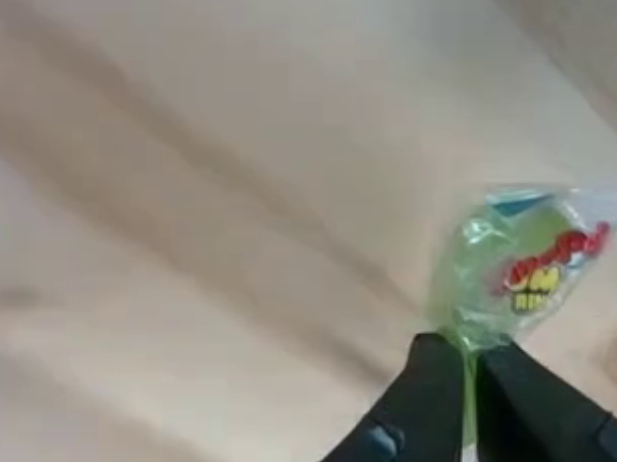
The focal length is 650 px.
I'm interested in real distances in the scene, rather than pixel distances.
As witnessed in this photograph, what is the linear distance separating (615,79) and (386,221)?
54 millimetres

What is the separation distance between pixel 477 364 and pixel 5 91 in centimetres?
8.9

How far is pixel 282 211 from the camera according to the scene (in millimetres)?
130

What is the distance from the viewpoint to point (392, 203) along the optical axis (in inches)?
5.17

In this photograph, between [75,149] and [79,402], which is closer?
[75,149]

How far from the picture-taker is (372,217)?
0.132 metres

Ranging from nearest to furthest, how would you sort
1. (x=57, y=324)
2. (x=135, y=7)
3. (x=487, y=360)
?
(x=487, y=360), (x=135, y=7), (x=57, y=324)

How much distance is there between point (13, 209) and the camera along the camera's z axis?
12.7 cm

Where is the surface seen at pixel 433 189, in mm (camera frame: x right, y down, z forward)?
(25, -8, 131)

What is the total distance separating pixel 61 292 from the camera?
134 mm

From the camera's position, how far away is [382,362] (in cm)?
14.6

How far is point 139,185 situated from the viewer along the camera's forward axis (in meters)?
0.126

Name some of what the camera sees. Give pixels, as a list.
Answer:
- green translucent candy [525,270]

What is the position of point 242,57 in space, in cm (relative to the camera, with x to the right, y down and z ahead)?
(-1.1, -3.0, 11.8)

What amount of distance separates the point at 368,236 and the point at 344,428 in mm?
50

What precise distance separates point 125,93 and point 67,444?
0.078 m

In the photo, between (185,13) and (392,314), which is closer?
(185,13)

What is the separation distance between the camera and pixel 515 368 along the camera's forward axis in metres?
0.086
